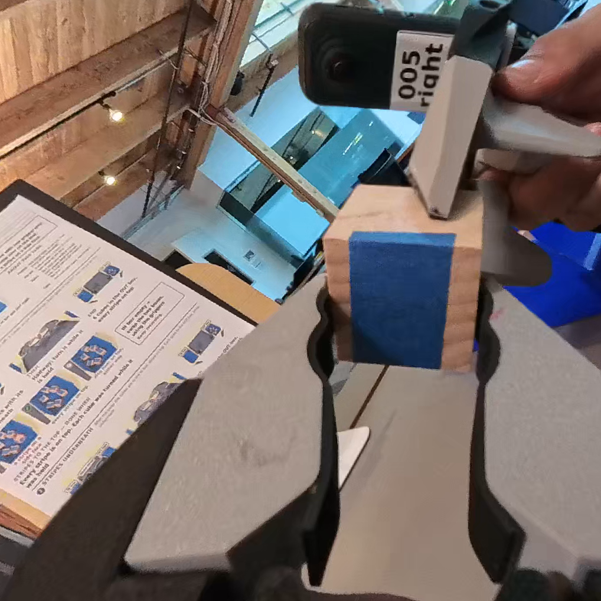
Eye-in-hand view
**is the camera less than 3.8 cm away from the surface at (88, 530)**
No

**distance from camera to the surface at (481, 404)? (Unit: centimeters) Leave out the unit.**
8.4

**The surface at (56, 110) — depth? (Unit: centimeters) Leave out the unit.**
467.6

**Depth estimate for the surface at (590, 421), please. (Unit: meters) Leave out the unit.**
0.073

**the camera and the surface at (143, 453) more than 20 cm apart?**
No

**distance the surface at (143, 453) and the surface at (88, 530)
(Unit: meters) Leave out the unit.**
0.014

